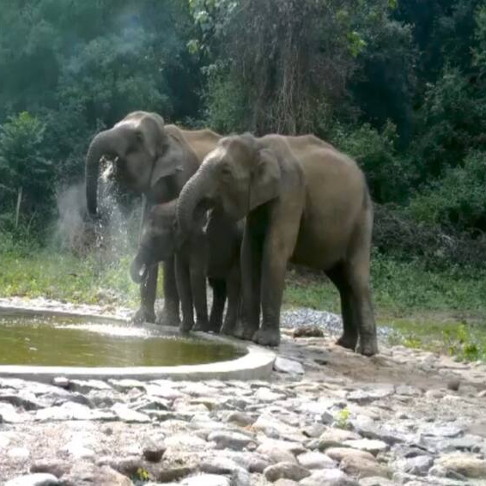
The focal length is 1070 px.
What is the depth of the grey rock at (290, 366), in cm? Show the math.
Endpoints: (274, 363), (304, 370)
Real size ≈ 25.1 cm
Size in pixels = √((304 - 274)² + (370 - 363)²) = 31 px
Distance = focal length · real size / size in pixels = 1070 · 25.1 / 31 = 866.4 cm
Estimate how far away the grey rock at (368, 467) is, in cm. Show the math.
Endpoints: (340, 462), (391, 476)
Real size ≈ 24.5 cm
Size in pixels = √((391 - 340)² + (476 - 462)²) = 53 px
Distance = focal length · real size / size in pixels = 1070 · 24.5 / 53 = 494.6 cm
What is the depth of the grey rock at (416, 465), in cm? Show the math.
Endpoints: (399, 466), (433, 463)
Real size ≈ 16.3 cm
Size in pixels = √((433 - 399)² + (466 - 463)²) = 34 px
Distance = focal length · real size / size in pixels = 1070 · 16.3 / 34 = 513.0 cm
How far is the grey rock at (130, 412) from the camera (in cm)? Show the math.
Endpoints: (113, 404), (149, 422)
Real size ≈ 20.7 cm
Size in pixels = √((149 - 113)² + (422 - 404)²) = 40 px
Distance = focal length · real size / size in pixels = 1070 · 20.7 / 40 = 553.7 cm
